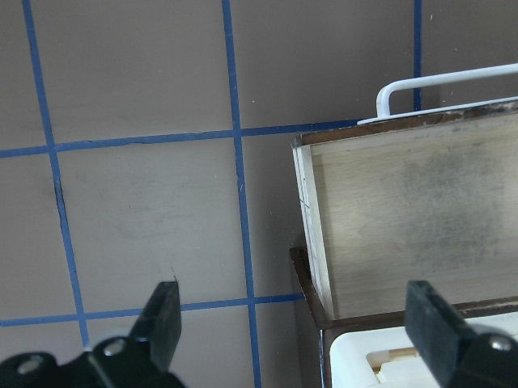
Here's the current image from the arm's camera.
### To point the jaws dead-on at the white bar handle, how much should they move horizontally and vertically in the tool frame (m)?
0.205 m to the right, 0.112 m up

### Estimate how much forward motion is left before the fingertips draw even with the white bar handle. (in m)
Approximately 0.220 m

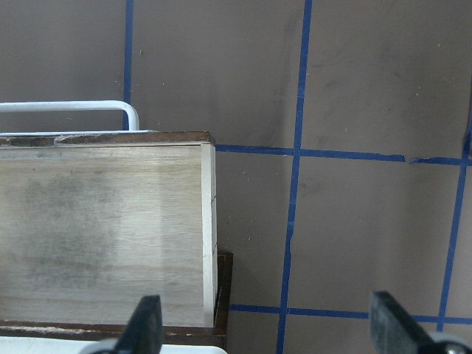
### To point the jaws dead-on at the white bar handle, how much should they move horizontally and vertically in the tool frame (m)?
0.185 m to the left, 0.110 m up

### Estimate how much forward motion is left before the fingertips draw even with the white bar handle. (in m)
Approximately 0.182 m

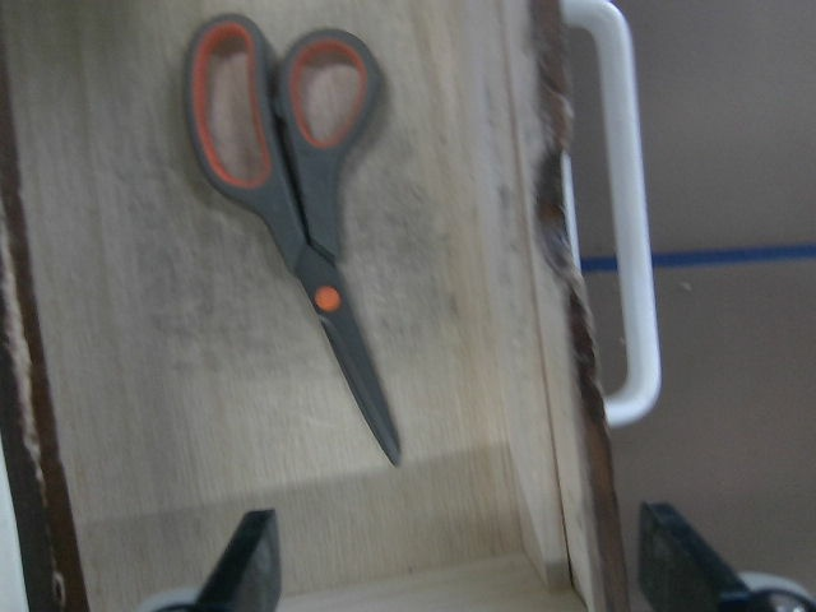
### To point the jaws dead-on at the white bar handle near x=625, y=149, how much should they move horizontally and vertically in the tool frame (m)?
0.066 m to the right, 0.109 m up

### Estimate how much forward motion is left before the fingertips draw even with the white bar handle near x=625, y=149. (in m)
Approximately 0.070 m

